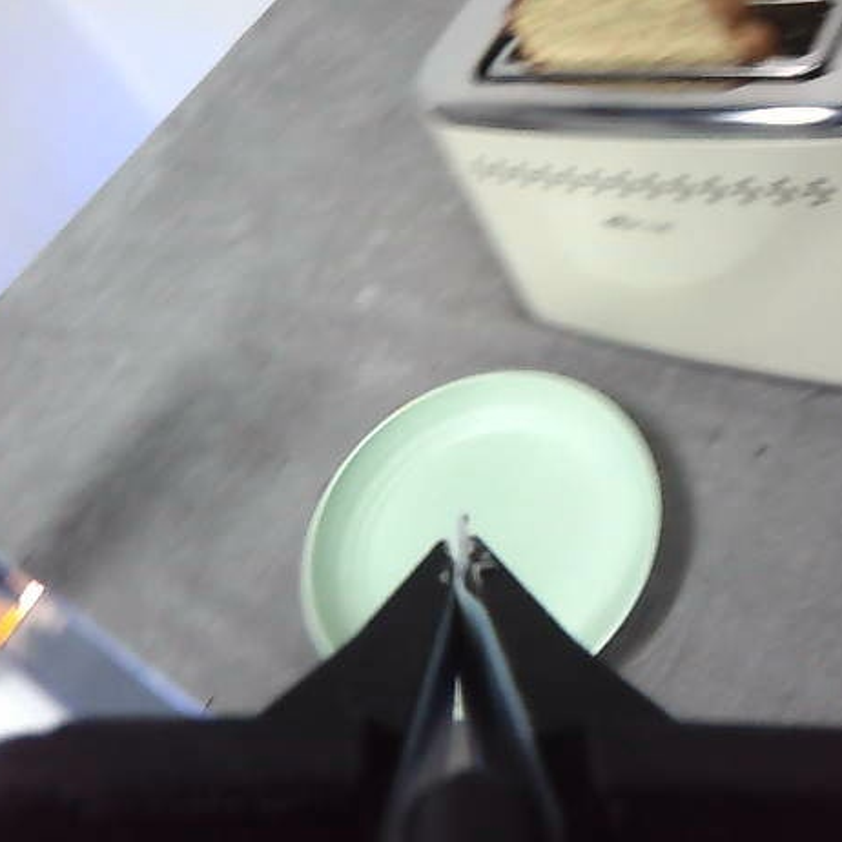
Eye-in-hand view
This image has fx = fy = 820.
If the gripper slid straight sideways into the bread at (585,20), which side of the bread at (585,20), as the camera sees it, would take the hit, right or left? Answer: left
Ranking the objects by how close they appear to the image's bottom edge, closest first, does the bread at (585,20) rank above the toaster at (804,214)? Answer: no
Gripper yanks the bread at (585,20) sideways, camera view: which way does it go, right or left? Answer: left
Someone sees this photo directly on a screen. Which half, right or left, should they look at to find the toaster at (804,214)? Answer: right
